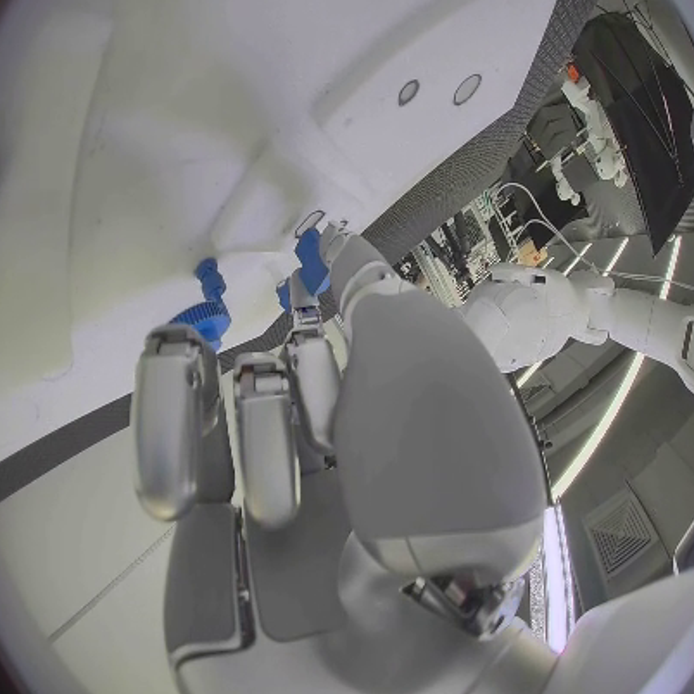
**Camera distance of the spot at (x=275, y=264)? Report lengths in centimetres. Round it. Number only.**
18

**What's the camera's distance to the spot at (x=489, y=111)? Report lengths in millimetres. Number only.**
129

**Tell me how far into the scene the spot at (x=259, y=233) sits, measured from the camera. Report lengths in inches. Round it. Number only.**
5

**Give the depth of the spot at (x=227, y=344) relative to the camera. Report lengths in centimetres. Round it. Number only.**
26

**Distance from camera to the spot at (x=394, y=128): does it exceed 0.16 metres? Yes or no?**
No.

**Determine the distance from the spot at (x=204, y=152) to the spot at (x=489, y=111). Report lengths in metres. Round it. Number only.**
0.21

